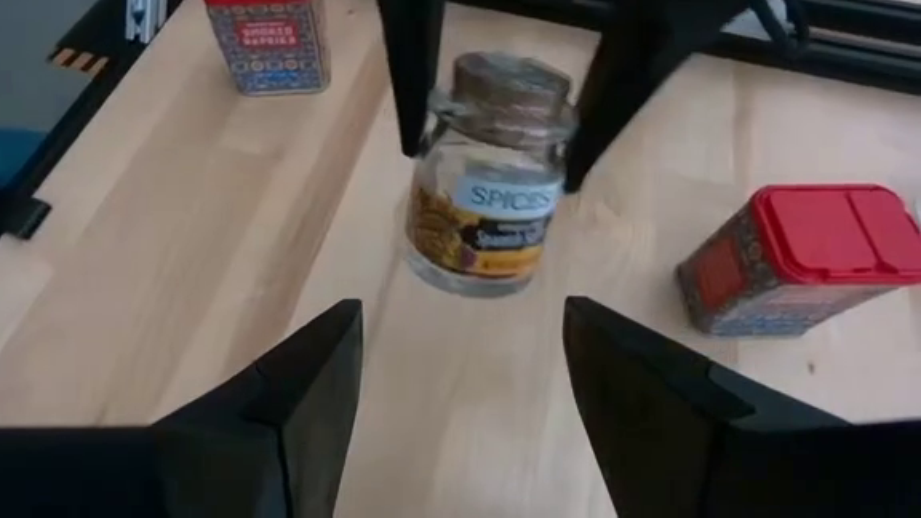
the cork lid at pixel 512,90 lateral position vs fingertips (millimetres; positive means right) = 14
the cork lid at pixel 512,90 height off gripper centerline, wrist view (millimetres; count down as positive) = -44
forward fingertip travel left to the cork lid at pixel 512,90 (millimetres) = 33
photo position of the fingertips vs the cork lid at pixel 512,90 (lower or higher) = lower
